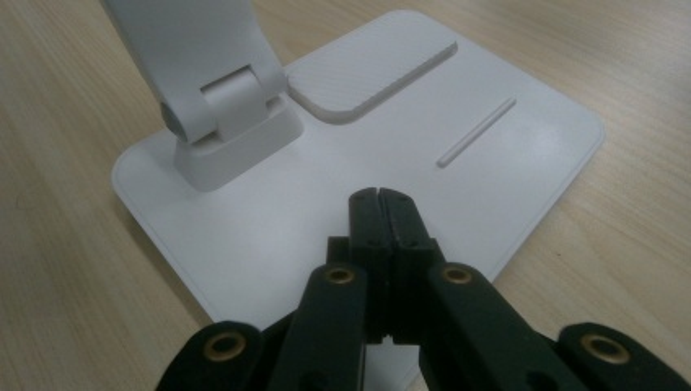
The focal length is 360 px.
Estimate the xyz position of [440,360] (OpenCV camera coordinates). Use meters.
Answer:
(0.017, 0.029, 0.062)

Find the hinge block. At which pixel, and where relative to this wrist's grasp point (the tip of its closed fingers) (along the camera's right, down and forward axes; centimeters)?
[228,123], offset (-4.5, -2.9, -0.1)

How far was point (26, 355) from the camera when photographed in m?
0.10

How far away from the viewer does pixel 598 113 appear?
17.8 centimetres

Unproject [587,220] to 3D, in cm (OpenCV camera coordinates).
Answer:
(9.6, 1.0, 13.9)

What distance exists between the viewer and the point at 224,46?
10.4 cm

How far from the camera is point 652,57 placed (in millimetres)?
209

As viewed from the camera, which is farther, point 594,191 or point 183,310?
point 594,191

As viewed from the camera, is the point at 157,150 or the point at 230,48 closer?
the point at 230,48

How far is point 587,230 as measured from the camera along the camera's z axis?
137 millimetres

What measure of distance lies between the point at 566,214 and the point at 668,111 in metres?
0.10

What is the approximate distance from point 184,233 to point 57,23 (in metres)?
0.19

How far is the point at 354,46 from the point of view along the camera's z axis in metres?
0.17

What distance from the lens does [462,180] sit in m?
0.13

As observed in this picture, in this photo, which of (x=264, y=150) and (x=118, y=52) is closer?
(x=264, y=150)

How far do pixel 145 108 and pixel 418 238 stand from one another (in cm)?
15.0

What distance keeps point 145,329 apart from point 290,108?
3.43 inches

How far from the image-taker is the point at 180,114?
0.10 metres
